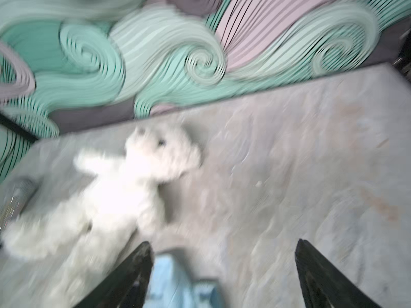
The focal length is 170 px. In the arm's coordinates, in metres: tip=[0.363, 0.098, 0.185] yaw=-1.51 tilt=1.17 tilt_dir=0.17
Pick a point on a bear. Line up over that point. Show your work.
Bear: at (130, 181)
Spot straight below the gripper: (257, 282)
Gap right in the picture ≈ -0.193 m
Gap up in the picture ≈ 0.133 m
Picture right, in the arm's axes = (cos(yaw), sin(yaw)) = (cos(-1.51), sin(-1.51)) = (0.061, -0.998)
Picture up, in the arm's axes = (-sin(yaw), cos(yaw)) = (0.998, 0.061)
Move = gap right * picture right + gap up * picture up = -0.193 * (0.061, -0.998) + 0.133 * (0.998, 0.061) = (0.121, 0.201) m
Target = tip + move = (0.363, 0.098) + (0.121, 0.201) = (0.484, 0.299) m
Length of the move = sqrt(0.121^2 + 0.201^2) = 0.235 m
Lined up before the move (within 0.02 m)? 0.235 >= 0.02, so no
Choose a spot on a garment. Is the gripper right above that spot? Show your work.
Garment: at (173, 279)
Spot straight below the gripper: (257, 282)
Gap right in the picture ≈ -0.124 m
Gap up in the picture ≈ 0.006 m
Picture right, in the arm's axes = (cos(yaw), sin(yaw)) = (cos(-1.51), sin(-1.51)) = (0.061, -0.998)
Picture up, in the arm's axes = (-sin(yaw), cos(yaw)) = (0.998, 0.061)
Move = gap right * picture right + gap up * picture up = -0.124 * (0.061, -0.998) + 0.006 * (0.998, 0.061) = (-0.002, 0.124) m
Target = tip + move = (0.363, 0.098) + (-0.002, 0.124) = (0.361, 0.222) m
Length of the move = sqrt((-0.002)^2 + 0.124^2) = 0.124 m
Lined up (within 0.02 m)? 0.124 >= 0.02, so no
